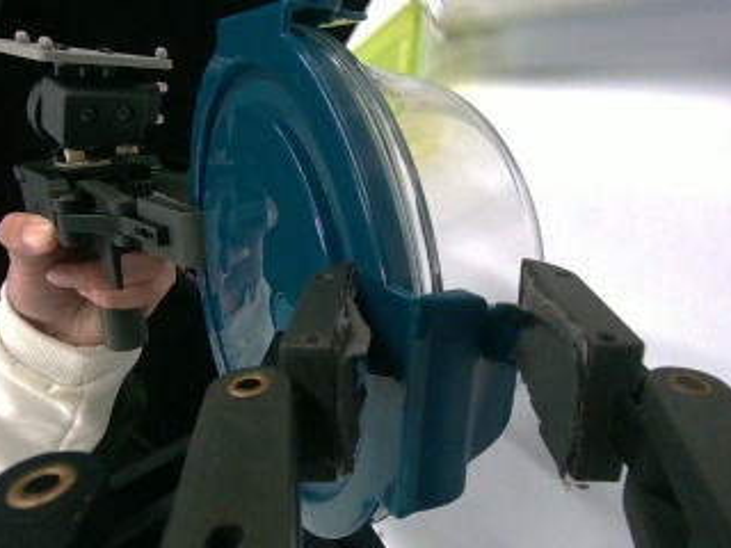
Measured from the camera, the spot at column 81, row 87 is 9.7 in away.
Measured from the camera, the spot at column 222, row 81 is 7.2 in away.
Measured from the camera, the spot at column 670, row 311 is 7.4 in away.
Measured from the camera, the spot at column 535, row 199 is 10.4 in away.
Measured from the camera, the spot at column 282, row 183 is 6.2 in away.
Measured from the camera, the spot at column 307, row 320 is 3.2 in away.
